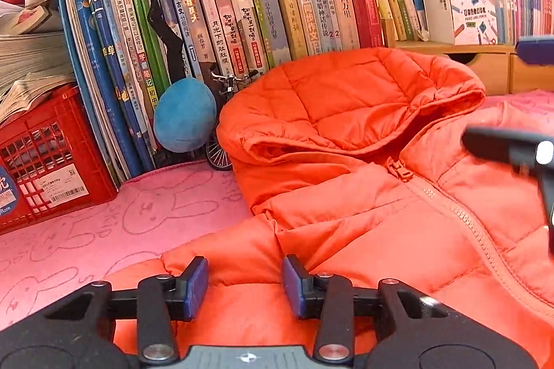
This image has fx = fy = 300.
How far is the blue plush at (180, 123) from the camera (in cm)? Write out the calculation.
Physical size ≈ 7.7 cm
Opposite edges: (168, 149), (202, 82)
Apparent size = √((202 − 168)² + (149 − 82)²) = 75 px
Distance from the camera = focal length × physical size / apparent size = 300 × 7.7 / 75 = 30.8 cm
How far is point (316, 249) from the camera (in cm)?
15.8
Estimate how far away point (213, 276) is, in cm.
15.3
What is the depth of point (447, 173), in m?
0.162
